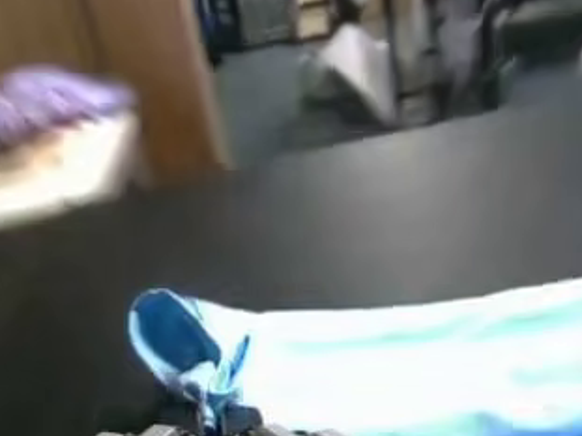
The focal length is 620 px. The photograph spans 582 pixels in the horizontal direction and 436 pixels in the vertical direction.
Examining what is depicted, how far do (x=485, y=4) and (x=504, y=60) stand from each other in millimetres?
1939

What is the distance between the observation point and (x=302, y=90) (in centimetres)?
406.0

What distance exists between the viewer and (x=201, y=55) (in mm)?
964

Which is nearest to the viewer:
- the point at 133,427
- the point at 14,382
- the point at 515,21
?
the point at 133,427

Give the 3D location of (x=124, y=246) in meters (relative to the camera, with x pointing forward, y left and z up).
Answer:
(0.471, 0.131, -0.022)

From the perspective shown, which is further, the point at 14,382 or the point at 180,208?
the point at 180,208

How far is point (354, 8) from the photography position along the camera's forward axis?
3.94m

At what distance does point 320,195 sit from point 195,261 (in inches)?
4.76

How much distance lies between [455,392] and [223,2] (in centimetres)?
698.1

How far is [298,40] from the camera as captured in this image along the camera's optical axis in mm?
6050

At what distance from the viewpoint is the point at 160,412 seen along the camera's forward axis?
28.5 centimetres

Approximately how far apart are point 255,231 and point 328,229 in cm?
5.4

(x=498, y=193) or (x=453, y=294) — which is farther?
(x=498, y=193)

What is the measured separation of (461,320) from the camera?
312 mm

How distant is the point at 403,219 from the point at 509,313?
0.442 feet

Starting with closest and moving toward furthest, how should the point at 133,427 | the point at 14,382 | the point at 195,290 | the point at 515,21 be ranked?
the point at 133,427, the point at 14,382, the point at 195,290, the point at 515,21

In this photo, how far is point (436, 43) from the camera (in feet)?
7.59

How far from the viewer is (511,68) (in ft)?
12.38

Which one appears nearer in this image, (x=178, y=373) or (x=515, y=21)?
(x=178, y=373)

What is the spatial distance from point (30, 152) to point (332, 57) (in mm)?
2603

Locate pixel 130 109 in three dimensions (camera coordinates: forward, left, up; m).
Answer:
(0.969, 0.257, 0.173)

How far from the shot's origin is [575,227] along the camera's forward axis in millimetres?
389

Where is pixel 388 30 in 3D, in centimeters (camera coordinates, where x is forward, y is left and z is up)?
(319.5, -45.3, 90.1)
